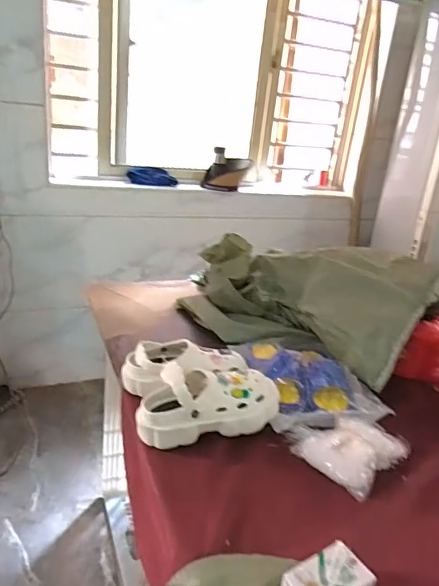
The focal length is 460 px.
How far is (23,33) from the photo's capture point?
140.2 centimetres

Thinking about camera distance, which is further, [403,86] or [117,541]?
[403,86]

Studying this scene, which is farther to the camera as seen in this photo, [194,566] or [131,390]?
[131,390]

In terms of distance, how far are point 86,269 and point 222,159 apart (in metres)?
0.701

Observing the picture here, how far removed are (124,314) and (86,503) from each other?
0.654 m

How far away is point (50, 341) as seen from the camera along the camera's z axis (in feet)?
6.225

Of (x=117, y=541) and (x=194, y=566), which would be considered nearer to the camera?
(x=194, y=566)

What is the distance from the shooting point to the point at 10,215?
1585 mm

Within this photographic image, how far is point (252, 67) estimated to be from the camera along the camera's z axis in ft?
5.802

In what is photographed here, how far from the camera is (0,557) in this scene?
1.205 meters

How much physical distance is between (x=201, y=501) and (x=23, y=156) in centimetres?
129.3

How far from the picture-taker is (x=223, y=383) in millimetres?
834

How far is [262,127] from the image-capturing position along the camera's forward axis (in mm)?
1875

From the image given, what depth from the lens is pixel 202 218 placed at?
72.40 inches

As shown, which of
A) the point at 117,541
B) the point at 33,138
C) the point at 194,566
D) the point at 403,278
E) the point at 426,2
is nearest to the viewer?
the point at 194,566

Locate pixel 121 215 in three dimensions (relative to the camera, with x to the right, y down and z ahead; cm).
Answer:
(-38.4, -30.1, 177.8)

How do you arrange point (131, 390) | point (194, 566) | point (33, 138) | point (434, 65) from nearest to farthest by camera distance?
1. point (194, 566)
2. point (131, 390)
3. point (33, 138)
4. point (434, 65)

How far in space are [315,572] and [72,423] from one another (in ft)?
4.155

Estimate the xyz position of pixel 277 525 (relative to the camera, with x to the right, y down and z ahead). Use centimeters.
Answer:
(8.6, 34.8, 68.3)

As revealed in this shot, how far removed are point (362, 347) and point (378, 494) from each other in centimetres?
32.8

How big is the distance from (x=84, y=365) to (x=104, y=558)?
89.7 centimetres

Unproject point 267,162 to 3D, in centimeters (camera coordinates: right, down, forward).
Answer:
(21.3, -57.6, 200.6)

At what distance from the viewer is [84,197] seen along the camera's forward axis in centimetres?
170.0
